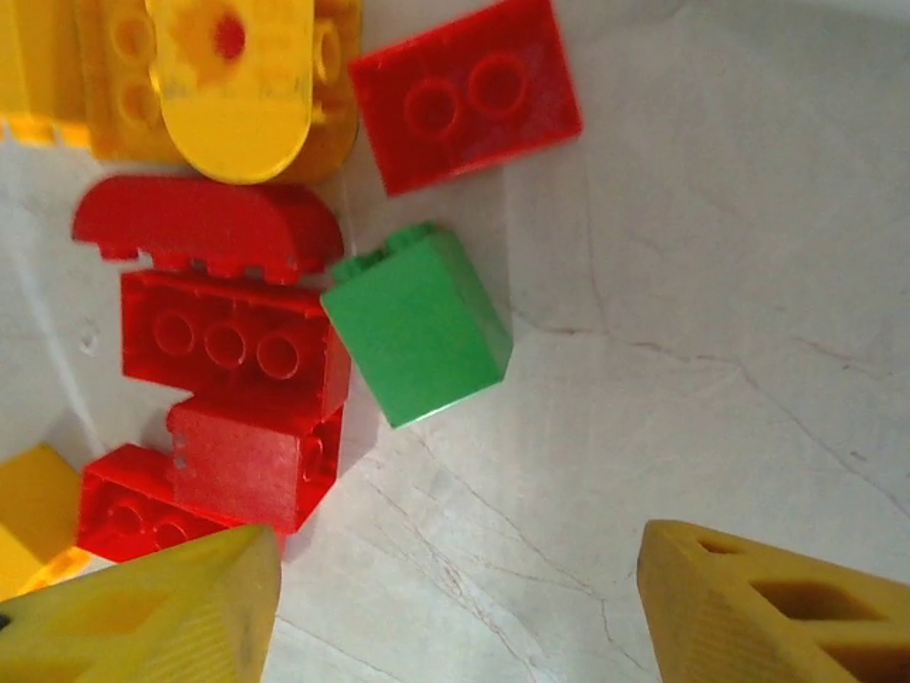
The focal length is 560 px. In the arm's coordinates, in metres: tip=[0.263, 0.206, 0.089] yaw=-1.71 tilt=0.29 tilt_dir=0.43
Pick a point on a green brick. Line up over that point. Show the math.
Green brick: at (417, 323)
Going straight down, the gripper lands at: (496, 406)
Gap right in the picture ~ -0.015 m
Gap up in the picture ~ 0.030 m
Picture right, in the arm's axes = (cos(yaw), sin(yaw)) = (cos(-1.71), sin(-1.71)) = (-0.139, -0.990)
Picture up, in the arm's axes = (-sin(yaw), cos(yaw)) = (0.990, -0.139)
Move = gap right * picture right + gap up * picture up = -0.015 * (-0.139, -0.990) + 0.030 * (0.990, -0.139) = (0.032, 0.011) m
Target = tip + move = (0.263, 0.206) + (0.032, 0.011) = (0.295, 0.217) m
Length of the move = sqrt(0.032**2 + 0.011**2) = 0.034 m
Lined up before moving (within 0.02 m)? 0.034 >= 0.02, so no
